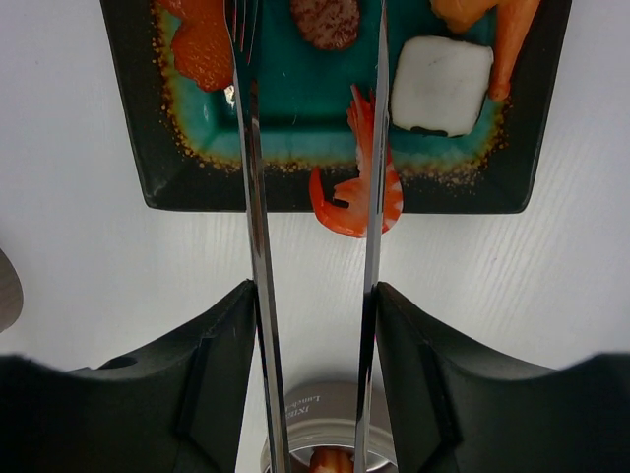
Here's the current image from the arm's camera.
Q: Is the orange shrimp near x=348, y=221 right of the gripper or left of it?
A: Right
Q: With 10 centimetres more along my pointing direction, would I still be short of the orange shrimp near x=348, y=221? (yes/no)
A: No
